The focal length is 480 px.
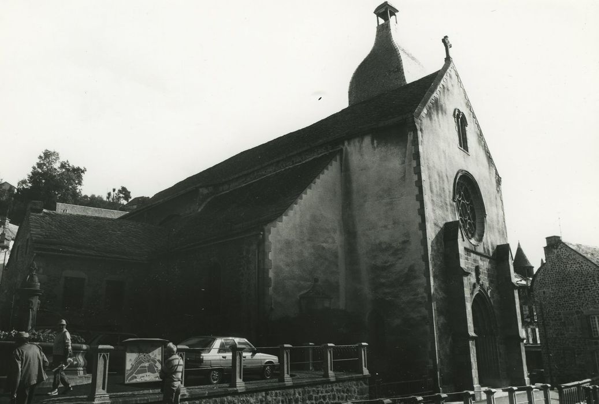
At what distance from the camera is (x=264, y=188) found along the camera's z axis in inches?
894

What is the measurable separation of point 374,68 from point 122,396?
2512cm

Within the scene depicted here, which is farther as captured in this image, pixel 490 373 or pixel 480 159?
pixel 480 159

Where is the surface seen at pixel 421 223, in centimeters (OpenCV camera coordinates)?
(443, 79, 1761)

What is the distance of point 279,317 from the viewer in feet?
55.3

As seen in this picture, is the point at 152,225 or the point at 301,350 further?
the point at 152,225

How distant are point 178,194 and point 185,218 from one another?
5.68 feet

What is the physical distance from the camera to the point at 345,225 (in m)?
20.1

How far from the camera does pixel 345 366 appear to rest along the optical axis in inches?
653

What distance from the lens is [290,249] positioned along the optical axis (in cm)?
1795

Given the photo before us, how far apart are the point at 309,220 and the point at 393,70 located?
14.3 metres

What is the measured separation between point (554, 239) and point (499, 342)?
1815 cm

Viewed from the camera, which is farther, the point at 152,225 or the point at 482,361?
the point at 152,225

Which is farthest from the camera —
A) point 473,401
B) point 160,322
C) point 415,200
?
point 160,322

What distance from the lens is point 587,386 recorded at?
14.4m

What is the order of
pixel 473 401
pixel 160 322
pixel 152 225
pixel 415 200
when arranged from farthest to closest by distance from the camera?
pixel 152 225
pixel 160 322
pixel 415 200
pixel 473 401

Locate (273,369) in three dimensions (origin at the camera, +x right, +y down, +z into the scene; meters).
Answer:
(-0.73, 4.72, 13.66)

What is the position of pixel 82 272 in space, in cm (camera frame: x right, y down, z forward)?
(-985, 322, 2203)

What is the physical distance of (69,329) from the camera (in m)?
20.2

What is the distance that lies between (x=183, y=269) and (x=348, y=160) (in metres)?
8.81

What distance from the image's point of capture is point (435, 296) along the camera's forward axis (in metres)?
16.9

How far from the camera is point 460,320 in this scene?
1711 centimetres

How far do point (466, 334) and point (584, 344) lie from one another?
2069 cm
